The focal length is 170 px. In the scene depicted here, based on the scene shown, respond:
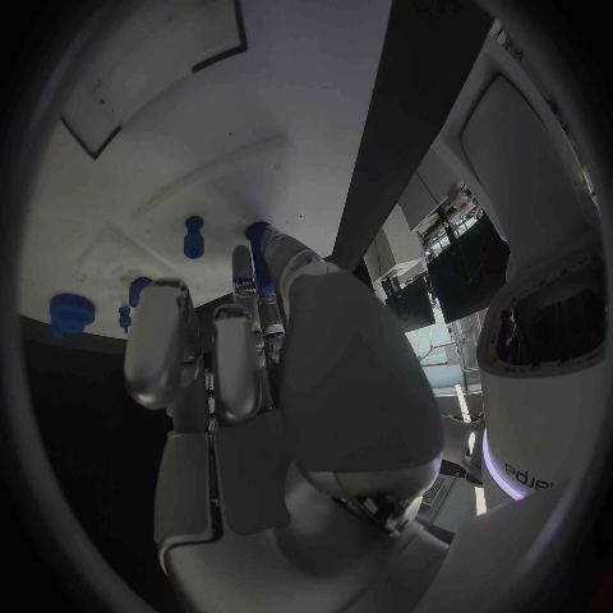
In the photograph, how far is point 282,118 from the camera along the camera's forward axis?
0.07 m

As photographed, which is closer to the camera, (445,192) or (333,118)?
(333,118)

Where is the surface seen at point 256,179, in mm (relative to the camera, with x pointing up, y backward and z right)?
(62, -92, -28)

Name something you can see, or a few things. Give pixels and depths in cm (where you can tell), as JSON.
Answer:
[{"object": "blue peg", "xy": [194, 235], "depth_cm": 9.2}, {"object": "board", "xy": [256, 104]}]

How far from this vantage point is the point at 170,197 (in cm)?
7.5

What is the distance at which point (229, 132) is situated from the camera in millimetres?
64

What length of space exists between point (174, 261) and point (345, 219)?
176 mm

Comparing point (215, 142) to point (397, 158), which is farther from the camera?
point (397, 158)

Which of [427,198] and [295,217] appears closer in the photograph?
[295,217]

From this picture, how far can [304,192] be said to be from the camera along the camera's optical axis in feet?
0.40

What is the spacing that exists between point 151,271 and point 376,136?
7.93 inches

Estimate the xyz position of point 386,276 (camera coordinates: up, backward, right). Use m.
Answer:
(0.249, -1.673, 0.884)

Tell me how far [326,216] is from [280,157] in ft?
0.27

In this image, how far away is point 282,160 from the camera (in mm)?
89

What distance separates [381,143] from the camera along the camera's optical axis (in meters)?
0.10

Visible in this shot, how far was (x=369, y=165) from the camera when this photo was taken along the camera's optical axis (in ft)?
0.39

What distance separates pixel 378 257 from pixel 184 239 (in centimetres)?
170.8

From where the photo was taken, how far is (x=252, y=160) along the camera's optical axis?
0.08 meters
